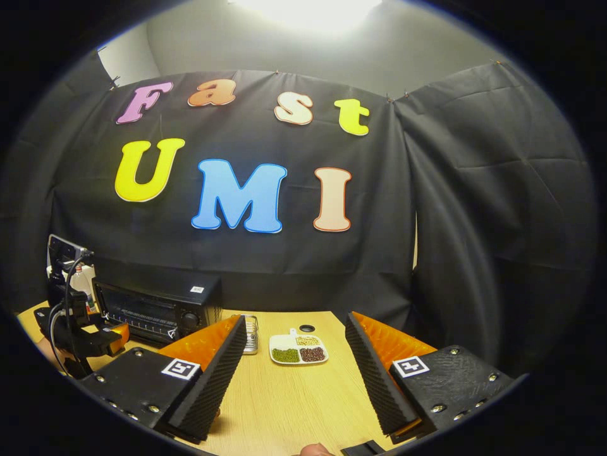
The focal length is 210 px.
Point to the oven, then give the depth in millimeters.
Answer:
(159,307), 327 millimeters

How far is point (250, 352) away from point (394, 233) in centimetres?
72.9

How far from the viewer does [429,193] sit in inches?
27.98

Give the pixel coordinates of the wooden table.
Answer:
(292, 405)

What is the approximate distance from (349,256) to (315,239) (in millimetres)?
163

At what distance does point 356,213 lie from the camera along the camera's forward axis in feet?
2.631

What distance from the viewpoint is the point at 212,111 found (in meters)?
0.680

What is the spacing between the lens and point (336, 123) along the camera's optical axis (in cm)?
81.5

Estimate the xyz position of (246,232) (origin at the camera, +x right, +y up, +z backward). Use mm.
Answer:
(-202, -16, -700)

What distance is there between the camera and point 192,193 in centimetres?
65.5

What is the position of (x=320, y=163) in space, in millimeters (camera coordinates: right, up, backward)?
(69, 295, -778)

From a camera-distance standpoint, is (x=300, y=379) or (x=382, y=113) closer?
(x=300, y=379)

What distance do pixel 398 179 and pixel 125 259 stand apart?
1.233 meters

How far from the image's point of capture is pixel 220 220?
680mm

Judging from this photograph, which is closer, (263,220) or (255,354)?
(255,354)

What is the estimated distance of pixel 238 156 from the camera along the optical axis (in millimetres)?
700

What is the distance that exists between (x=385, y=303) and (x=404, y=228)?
379 mm

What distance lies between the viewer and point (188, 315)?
34.0 cm
